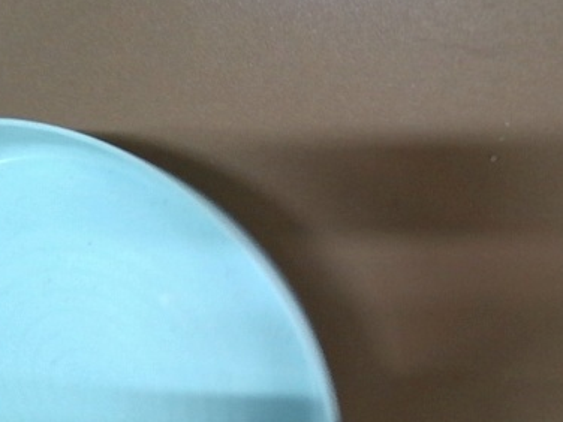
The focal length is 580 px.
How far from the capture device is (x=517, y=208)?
0.546 feet

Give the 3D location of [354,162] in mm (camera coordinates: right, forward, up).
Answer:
(22, 175, 14)

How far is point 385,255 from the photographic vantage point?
0.587ft

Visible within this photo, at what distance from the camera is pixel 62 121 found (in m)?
0.193

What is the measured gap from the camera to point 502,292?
0.567 feet

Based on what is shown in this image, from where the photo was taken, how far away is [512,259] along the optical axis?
17.0cm

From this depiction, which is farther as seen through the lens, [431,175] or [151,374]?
[151,374]

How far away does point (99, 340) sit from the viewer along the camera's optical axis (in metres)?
0.198

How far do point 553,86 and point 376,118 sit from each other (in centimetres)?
5.1

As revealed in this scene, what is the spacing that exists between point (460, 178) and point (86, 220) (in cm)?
11.5

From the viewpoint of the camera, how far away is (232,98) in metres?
0.179

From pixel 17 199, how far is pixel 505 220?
15.1 cm

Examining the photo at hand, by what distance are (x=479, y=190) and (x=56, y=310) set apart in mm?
143

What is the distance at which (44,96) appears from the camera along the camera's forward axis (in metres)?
0.193

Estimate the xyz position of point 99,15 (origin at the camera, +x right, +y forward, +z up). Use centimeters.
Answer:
(-5.2, 18.3, 5.7)

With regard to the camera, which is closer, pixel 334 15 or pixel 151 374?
pixel 334 15

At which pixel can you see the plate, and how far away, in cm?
[75,344], 20.2 cm
